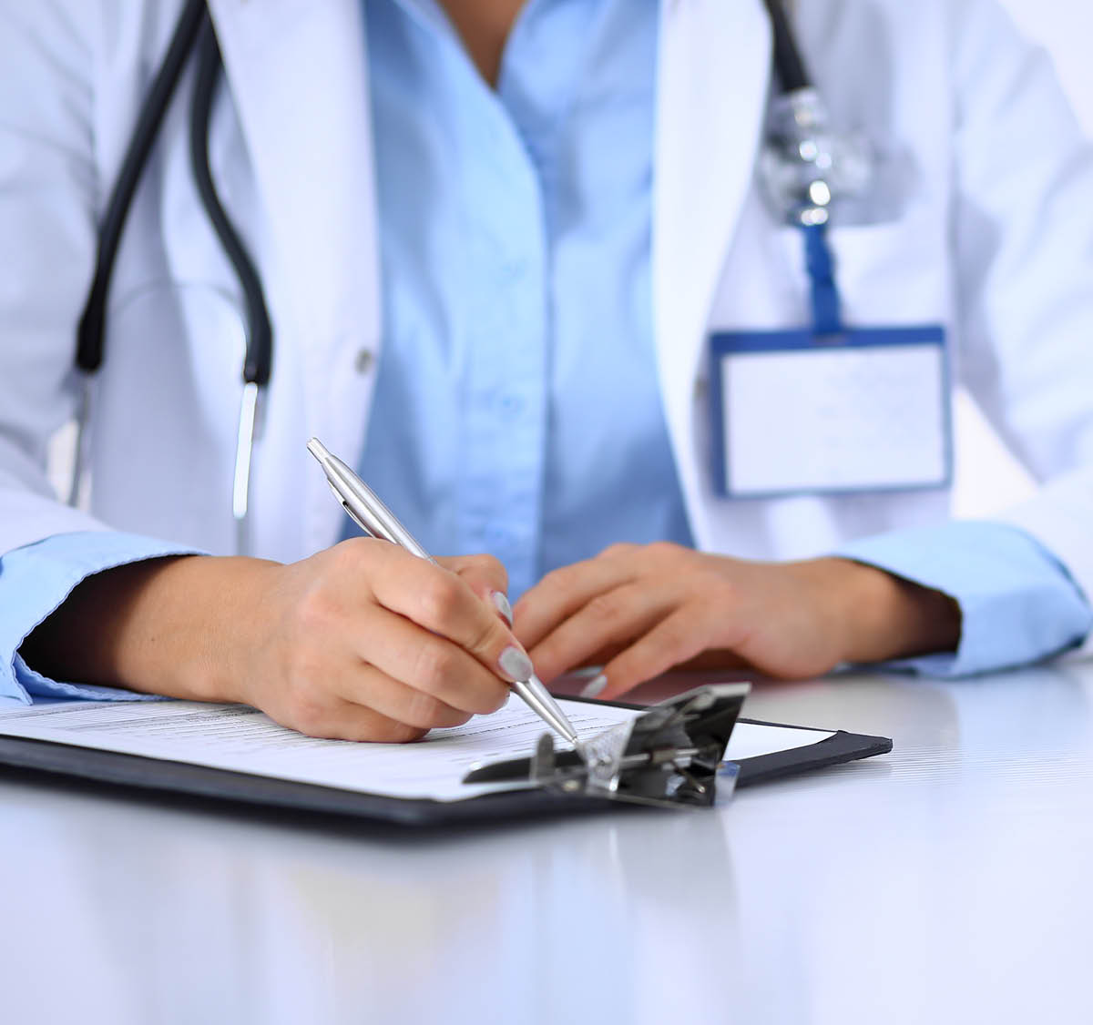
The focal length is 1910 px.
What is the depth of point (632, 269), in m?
1.023
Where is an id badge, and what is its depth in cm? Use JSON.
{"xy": [831, 412], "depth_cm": 98.7}
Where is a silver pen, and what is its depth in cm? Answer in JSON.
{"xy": [401, 537], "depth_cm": 59.0}
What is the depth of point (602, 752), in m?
0.512
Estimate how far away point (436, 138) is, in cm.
101.0
